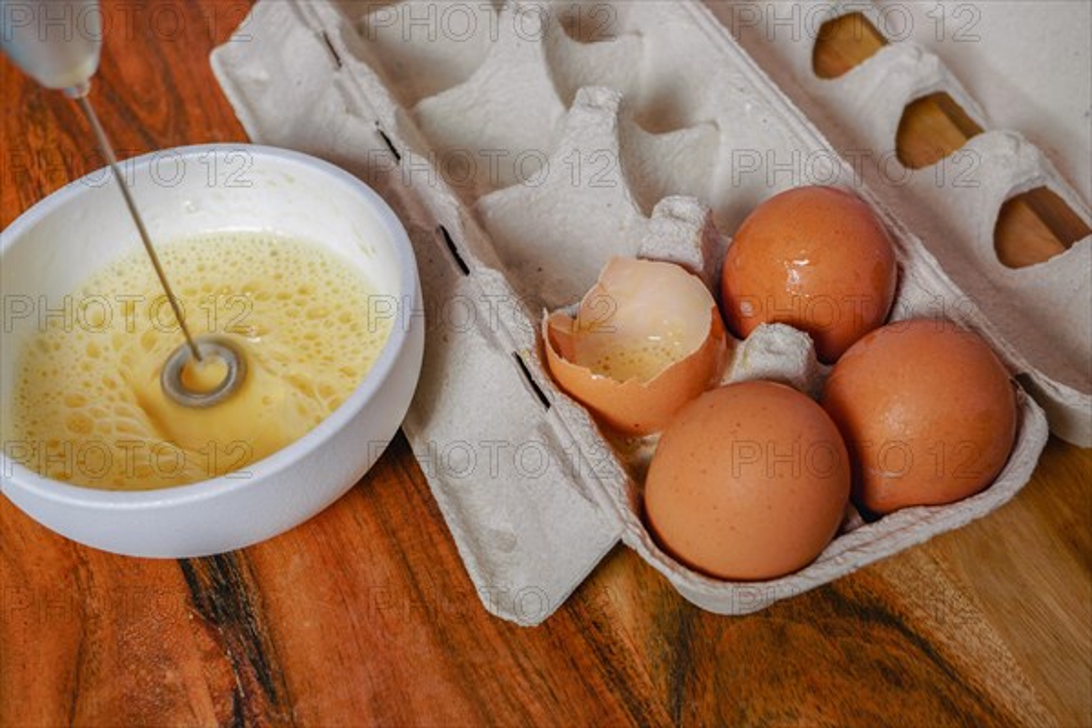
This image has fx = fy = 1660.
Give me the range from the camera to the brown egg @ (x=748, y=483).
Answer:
34.5 centimetres
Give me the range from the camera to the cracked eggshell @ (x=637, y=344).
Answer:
39.8 centimetres
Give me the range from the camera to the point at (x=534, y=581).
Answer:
38.4 centimetres
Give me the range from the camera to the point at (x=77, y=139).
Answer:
48.5 centimetres
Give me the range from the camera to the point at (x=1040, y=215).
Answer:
44.4 centimetres
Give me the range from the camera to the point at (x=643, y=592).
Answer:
38.5 centimetres
